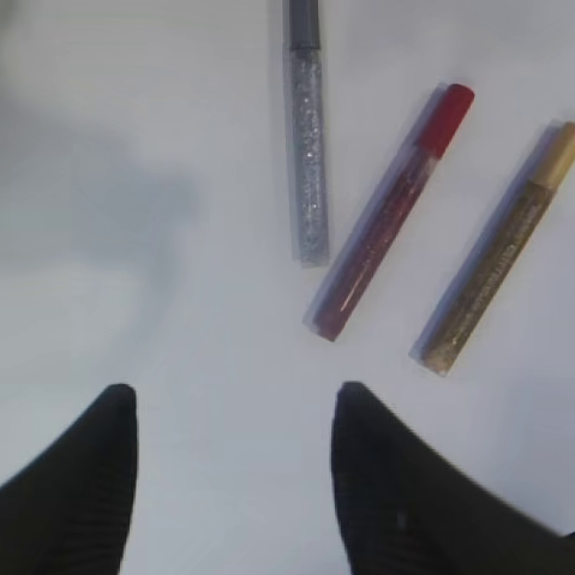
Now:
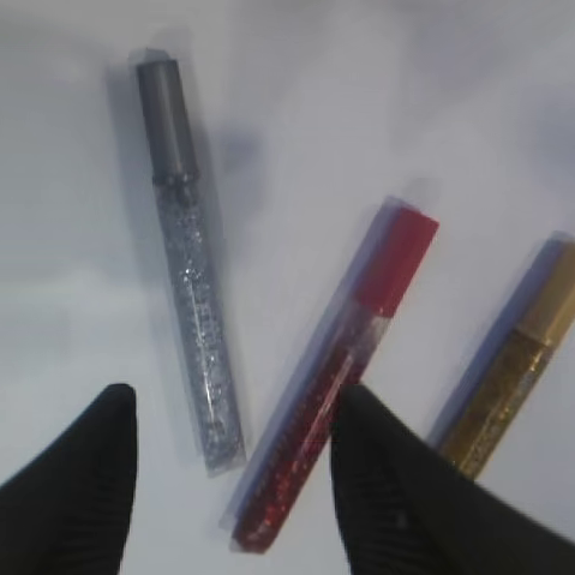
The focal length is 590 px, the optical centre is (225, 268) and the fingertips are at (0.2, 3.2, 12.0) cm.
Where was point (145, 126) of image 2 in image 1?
[290, 14]
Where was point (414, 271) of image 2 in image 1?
[458, 126]
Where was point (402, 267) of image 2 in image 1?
[450, 120]
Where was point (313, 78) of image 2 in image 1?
out of view
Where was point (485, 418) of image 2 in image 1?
[505, 241]
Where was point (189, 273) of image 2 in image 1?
[305, 108]
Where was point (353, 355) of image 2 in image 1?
[413, 183]
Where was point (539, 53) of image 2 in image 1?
out of view
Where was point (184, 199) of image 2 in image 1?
[309, 59]
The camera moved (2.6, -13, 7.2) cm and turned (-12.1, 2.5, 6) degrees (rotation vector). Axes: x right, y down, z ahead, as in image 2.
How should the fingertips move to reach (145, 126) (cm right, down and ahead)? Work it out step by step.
Match in image 1: (290, 14)
Lens distortion: small
Corrected for the turn = (290, 14) rotated by (12.1, -2.5, -6) degrees = (233, -155)
Parallax in y = -155 - 126 = -281 px
Pixels from centre = -155 - 268 = -423 px
Depth = (focal length * move down - pixels from centre * move ahead) / parallax = (590 * (-13) - (-423) * 7.2) / (-281) = (-7670 - (-3045.6)) / (-281) = -4624.4 / (-281) = 16.5 cm
Right of the camera = (x - centre x) * depth / focal length = (145 - 225) * 16.5 / 590 = -2.2 cm
Down from the camera = (y - centre y) * depth / focal length = (126 - 268) * 16.5 / 590 = -4.0 cm
Offset = (right, down, depth) - fingertips = (-2.2, -4.0, 16.5) - (0.2, 3.2, 12.0) = (-2.4, -7.2, 4.5) cm
Would the fingertips close on that exact spot? no
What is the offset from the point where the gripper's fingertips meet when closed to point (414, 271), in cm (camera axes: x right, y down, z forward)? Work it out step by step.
Match in image 1: (458, 126)
Lens distortion: small
Corrected for the turn = (458, 126) rotated by (12.1, -2.5, -6) degrees = (423, -36)
Parallax in y = -36 - 271 = -307 px
Pixels from centre = -36 - 268 = -304 px
Depth = (focal length * move down - pixels from centre * move ahead) / parallax = (590 * (-13) - (-304) * 7.2) / (-307) = (-7670 - (-2188.8)) / (-307) = -5481.2 / (-307) = 17.9 cm
Right of the camera = (x - centre x) * depth / focal length = (414 - 225) * 17.9 / 590 = 5.7 cm
Down from the camera = (y - centre y) * depth / focal length = (271 - 268) * 17.9 / 590 = 0.1 cm
Offset = (right, down, depth) - fingertips = (5.7, 0.1, 17.9) - (0.2, 3.2, 12.0) = (5.5, -3.1, 5.9) cm
Would the fingertips close on that exact spot? no
